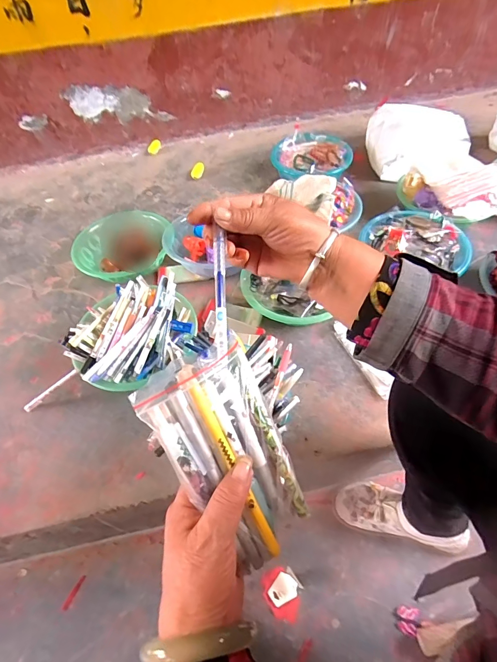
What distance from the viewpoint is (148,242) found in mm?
912

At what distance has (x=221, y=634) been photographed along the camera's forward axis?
230 millimetres

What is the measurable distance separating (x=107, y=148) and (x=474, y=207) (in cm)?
118.5

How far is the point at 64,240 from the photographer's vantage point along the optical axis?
1.020 meters

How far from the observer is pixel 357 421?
0.649 meters

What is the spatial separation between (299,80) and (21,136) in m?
0.962

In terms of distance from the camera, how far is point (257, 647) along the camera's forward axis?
0.608 meters

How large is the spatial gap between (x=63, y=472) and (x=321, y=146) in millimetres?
1033

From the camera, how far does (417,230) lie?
79.3 cm

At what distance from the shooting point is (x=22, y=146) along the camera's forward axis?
1.253m

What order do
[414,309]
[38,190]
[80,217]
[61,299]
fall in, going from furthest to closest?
[38,190] > [80,217] > [61,299] > [414,309]

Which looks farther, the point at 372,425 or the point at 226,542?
the point at 372,425

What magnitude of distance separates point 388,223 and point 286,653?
84.3 cm

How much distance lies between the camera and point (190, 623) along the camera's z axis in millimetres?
226

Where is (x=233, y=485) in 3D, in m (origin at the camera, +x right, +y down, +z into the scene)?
(-0.011, 0.108, 0.255)

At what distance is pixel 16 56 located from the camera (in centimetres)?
108.3

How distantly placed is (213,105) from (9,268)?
849 millimetres

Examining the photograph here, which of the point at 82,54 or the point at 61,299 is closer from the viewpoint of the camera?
the point at 61,299

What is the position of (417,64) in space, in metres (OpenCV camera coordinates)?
(0.601, -0.947, 1.299)

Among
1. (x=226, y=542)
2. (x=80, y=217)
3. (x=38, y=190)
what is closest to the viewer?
(x=226, y=542)

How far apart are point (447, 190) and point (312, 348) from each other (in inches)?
19.08

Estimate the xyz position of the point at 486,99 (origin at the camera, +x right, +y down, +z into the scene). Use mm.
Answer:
(896, -871, 1379)

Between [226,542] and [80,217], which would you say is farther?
[80,217]
